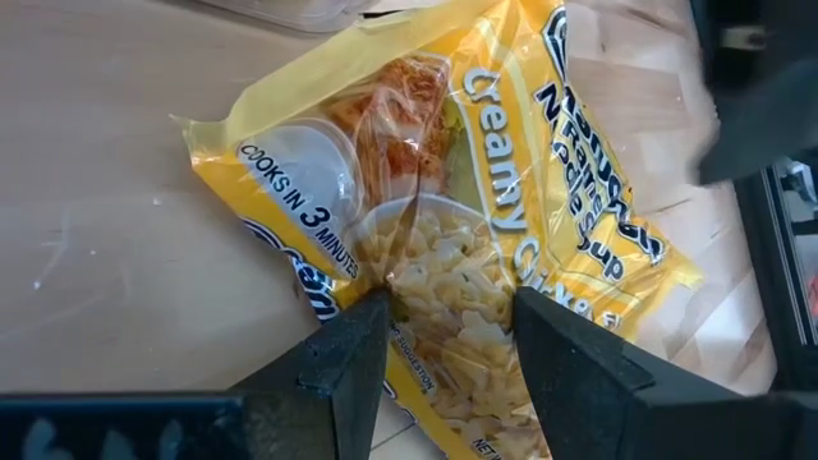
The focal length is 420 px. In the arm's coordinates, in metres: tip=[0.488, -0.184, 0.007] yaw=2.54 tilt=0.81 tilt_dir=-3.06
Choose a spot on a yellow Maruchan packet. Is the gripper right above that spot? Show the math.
Yellow Maruchan packet: at (497, 219)
Where the gripper would land: (450, 306)
Gap right in the image ≈ 0.000 m
Gap up in the image ≈ 0.022 m
Image right, in the arm's axes = (cos(yaw), sin(yaw)) = (cos(2.54), sin(2.54)) = (-0.824, 0.566)
Image up, in the arm's axes = (-sin(yaw), cos(yaw)) = (-0.566, -0.824)
Move = gap right · image right + gap up · image up = 0.000 · (-0.824, 0.566) + 0.022 · (-0.566, -0.824) = (-0.012, -0.018) m
Goal = tip + move = (0.488, -0.184) + (-0.012, -0.018) = (0.476, -0.202) m
Distance to move = √((-0.012)² + (-0.018)²) = 0.022 m
Lined up (within 0.02 m)? 0.022 ≥ 0.02, so no
